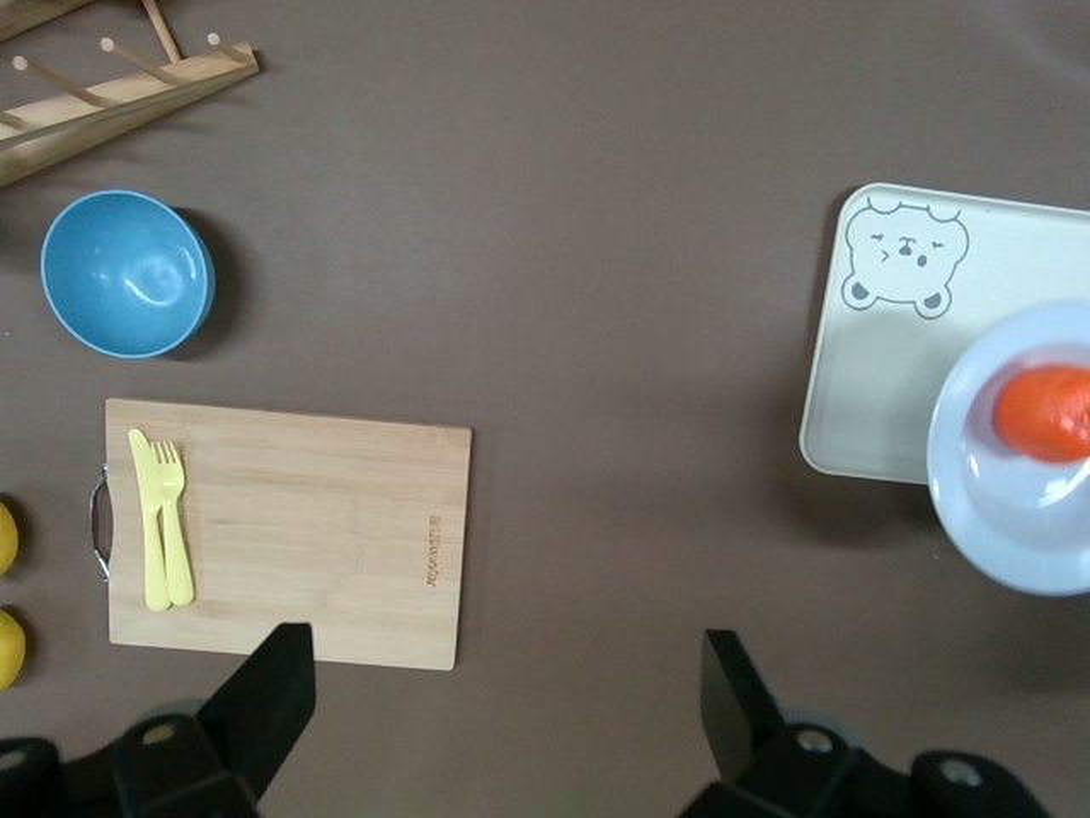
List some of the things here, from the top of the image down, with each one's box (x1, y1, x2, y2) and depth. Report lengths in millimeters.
wooden dish rack: [0, 0, 259, 187], 525 mm
white rectangular tray: [800, 184, 1090, 484], 603 mm
blue bowl: [41, 189, 215, 358], 567 mm
wooden cutting board: [106, 399, 472, 670], 615 mm
yellow knife: [128, 429, 170, 612], 599 mm
yellow fork: [152, 441, 194, 605], 598 mm
yellow lemon: [0, 503, 19, 574], 593 mm

